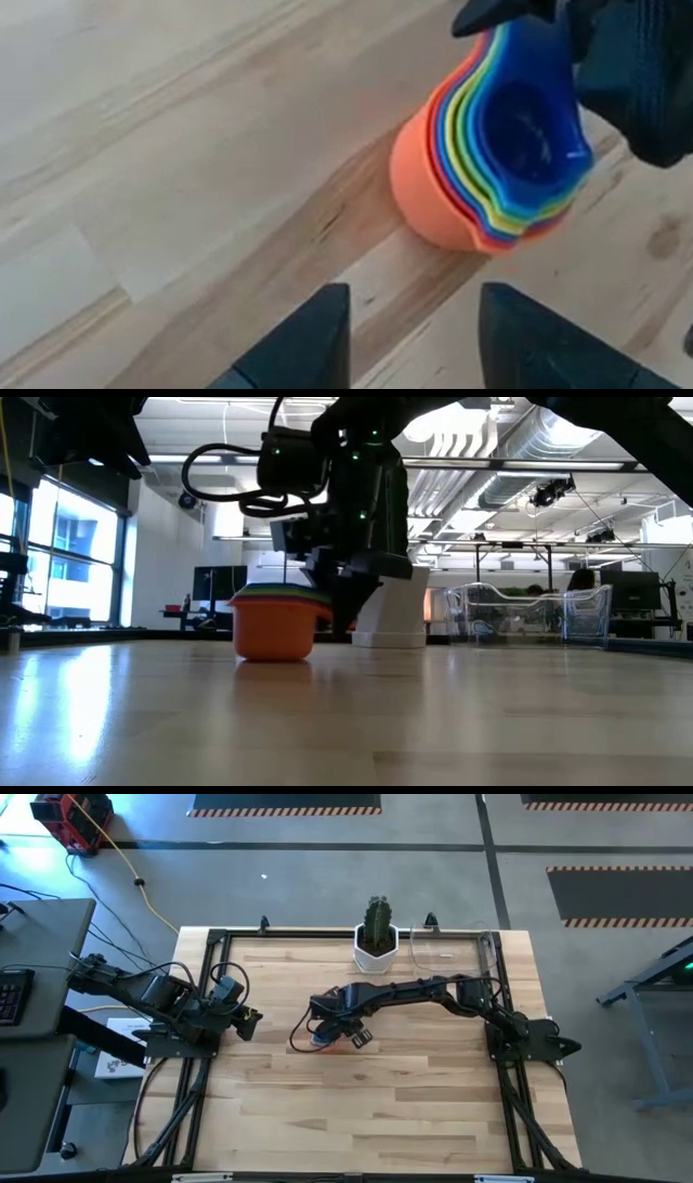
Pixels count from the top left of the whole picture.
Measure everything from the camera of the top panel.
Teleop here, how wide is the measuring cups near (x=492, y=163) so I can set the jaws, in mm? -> Around 94 mm.
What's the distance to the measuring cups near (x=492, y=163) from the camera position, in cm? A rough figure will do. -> Around 28 cm.
